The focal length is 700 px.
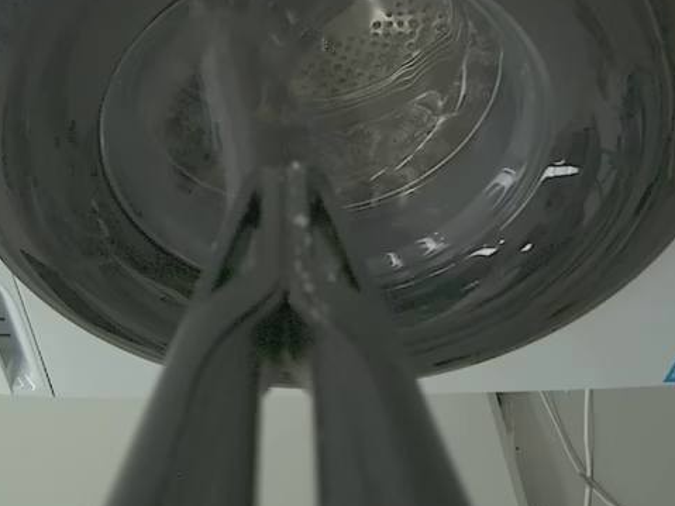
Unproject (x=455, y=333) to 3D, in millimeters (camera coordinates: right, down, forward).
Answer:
(94, 63, 590)

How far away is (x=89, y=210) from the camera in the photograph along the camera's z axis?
476 mm

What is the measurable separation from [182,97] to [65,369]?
321 mm

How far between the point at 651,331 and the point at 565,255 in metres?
0.182

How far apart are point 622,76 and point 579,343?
306mm

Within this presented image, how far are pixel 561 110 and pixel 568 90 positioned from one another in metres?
0.018

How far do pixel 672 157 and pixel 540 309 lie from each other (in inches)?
6.30

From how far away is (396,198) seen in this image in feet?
1.848

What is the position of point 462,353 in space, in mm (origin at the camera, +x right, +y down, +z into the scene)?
(102, 80, 604)

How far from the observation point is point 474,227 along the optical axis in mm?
551

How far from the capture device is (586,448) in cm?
127.5

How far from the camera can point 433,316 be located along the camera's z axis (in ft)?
1.924

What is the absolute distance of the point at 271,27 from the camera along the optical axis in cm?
44.0

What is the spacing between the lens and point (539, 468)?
1.496m

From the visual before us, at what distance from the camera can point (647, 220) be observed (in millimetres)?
497

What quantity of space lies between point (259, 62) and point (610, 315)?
1.245 feet

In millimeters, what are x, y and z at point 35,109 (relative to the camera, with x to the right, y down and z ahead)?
(-184, -87, 399)

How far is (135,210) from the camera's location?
1.652ft
